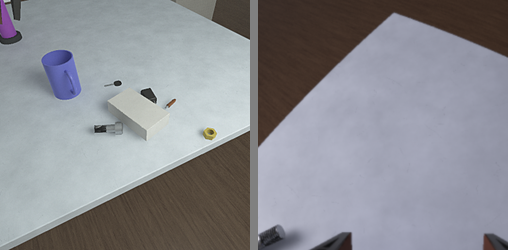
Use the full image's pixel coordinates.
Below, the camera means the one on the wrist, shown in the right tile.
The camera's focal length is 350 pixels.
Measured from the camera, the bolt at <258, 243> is 0.401 m away.
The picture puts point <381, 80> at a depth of 0.512 m.
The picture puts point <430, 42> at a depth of 0.525 m.
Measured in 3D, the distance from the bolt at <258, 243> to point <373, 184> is 0.166 m.
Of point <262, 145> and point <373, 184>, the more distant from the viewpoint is point <262, 145>.
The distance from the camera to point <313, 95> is 0.542 m.
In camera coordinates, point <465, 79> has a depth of 0.462 m.
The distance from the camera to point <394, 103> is 0.479 m.
